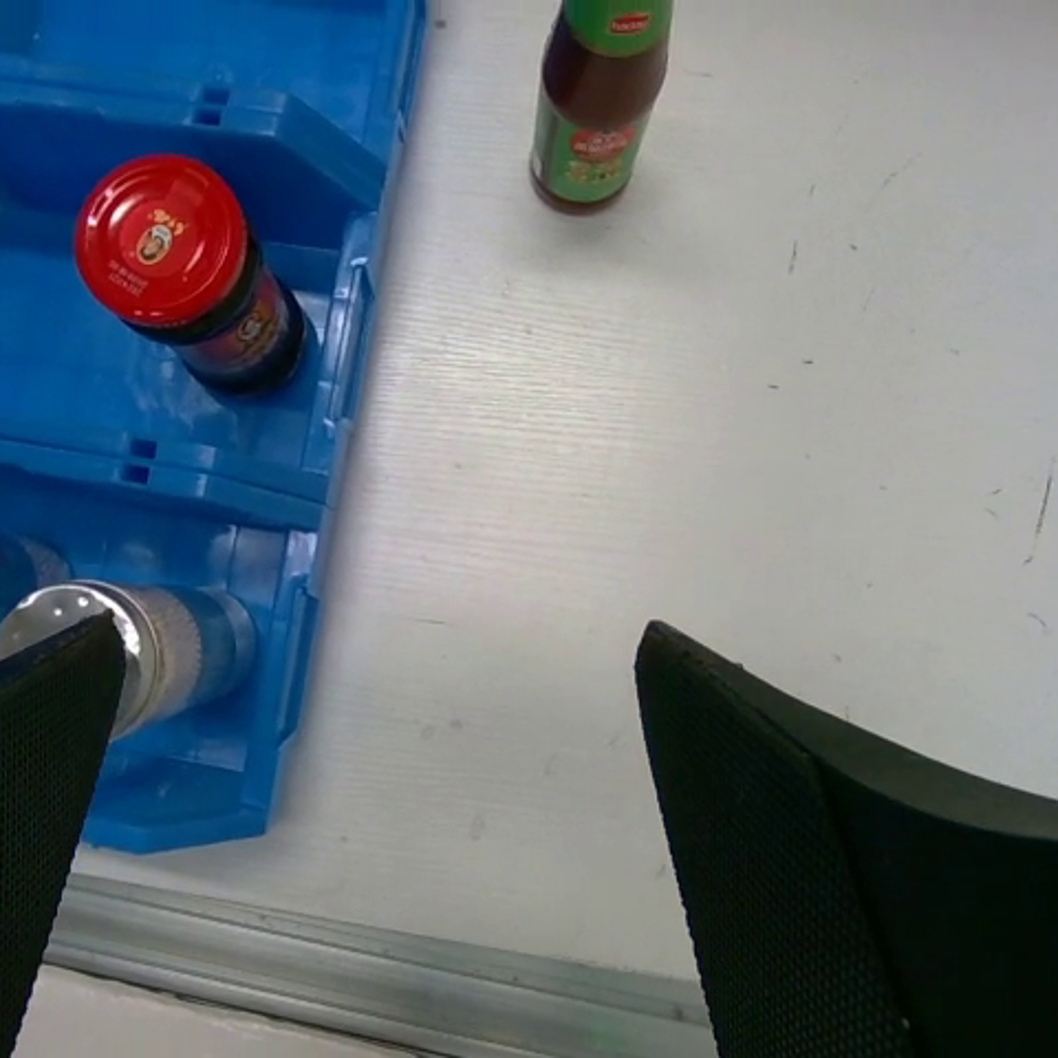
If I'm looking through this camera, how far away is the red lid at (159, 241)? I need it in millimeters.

324 mm, roughly.

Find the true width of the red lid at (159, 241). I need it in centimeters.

About 6.4 cm.

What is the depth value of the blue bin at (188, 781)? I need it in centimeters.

About 41.3 cm from the camera.

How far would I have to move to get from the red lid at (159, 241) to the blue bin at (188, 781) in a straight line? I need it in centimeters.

~24.5 cm

